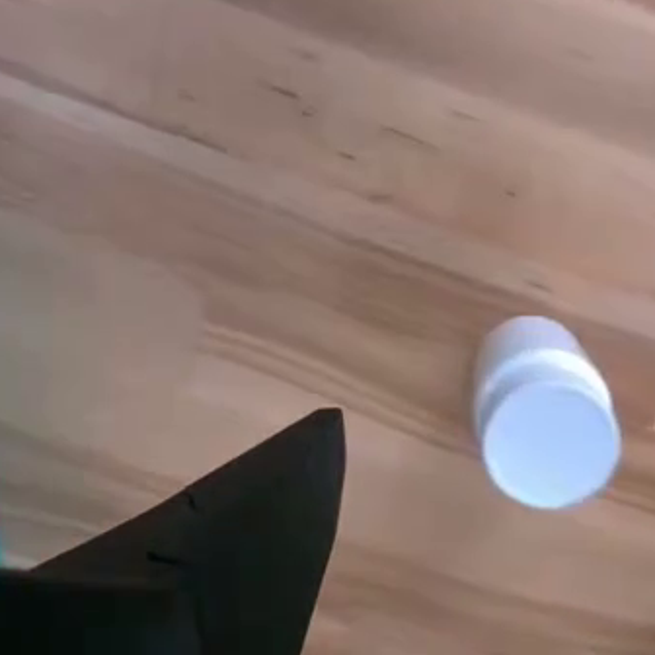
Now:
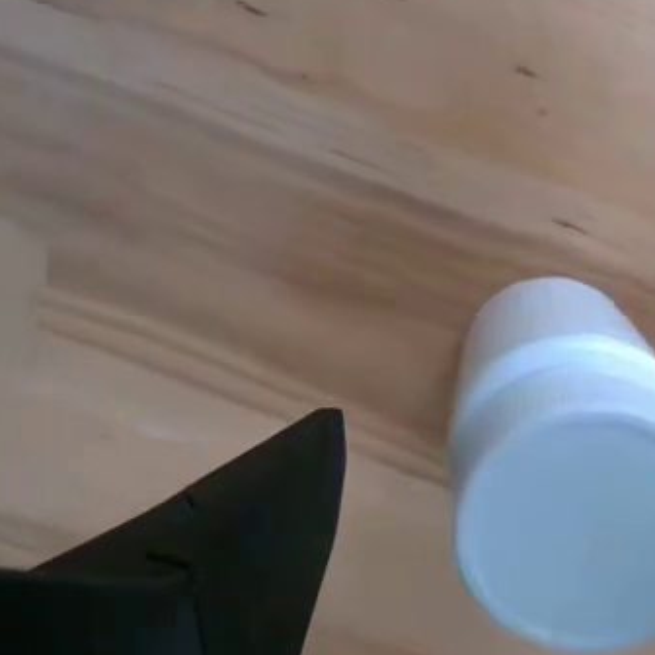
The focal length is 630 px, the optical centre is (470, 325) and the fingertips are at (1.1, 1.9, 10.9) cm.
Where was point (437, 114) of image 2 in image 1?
[457, 218]
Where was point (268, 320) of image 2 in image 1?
[349, 344]
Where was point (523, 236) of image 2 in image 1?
[507, 291]
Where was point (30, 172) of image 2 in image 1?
[196, 250]
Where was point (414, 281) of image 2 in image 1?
[441, 319]
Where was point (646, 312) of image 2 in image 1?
[585, 338]
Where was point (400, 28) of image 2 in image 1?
[436, 168]
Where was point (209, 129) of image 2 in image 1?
[316, 226]
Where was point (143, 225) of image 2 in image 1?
[268, 283]
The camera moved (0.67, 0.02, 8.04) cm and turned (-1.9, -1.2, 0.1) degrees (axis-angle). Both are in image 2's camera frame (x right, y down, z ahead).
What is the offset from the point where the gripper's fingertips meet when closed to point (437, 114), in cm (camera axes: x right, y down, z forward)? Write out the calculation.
Same point in image 1: (457, 218)
Lens distortion: small
Without the rotation = (457, 218) rotated by (1.9, 1.2, -0.1) degrees = (470, 196)
Parallax in y = 196 - 114 = 82 px
Pixels from centre = 196 - 325 = -129 px
Depth = (focal length · move down - pixels from centre · move ahead) / parallax = (630 · 0.02 - (-129) · 8.04) / 82 = (12.6 - (-1037.16)) / 82 = 1049.76 / 82 = 12.8 cm
Right of the camera = (x - centre x) · depth / focal length = (437 - 470) · 12.8 / 630 = -0.7 cm
Down from the camera = (y - centre y) · depth / focal length = (114 - 325) · 12.8 / 630 = -4.3 cm
Offset = (right, down, depth) - fingertips = (-0.7, -4.3, 12.8) - (1.1, 1.9, 10.9) = (-1.8, -6.2, 1.9) cm
Between the fingers? no
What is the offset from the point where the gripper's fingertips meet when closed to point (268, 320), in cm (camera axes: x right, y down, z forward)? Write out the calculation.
Same point in image 1: (349, 344)
Lens distortion: small
Without the rotation = (349, 344) rotated by (1.9, 1.2, -0.1) degrees = (363, 323)
Parallax in x = 363 - 268 = 95 px
Pixels from centre = 363 - 470 = -107 px
Depth = (focal length · move right - pixels from centre · move ahead) / parallax = (630 · 0.67 - (-107) · 8.04) / 95 = (422.1 - (-860.28)) / 95 = 1282.38 / 95 = 13.5 cm
Right of the camera = (x - centre x) · depth / focal length = (268 - 470) · 13.5 / 630 = -4.3 cm
Down from the camera = (y - centre y) · depth / focal length = (320 - 325) · 13.5 / 630 = -0.1 cm
Offset = (right, down, depth) - fingertips = (-4.3, -0.1, 13.5) - (1.1, 1.9, 10.9) = (-5.4, -2.0, 2.6) cm
Between the fingers? no
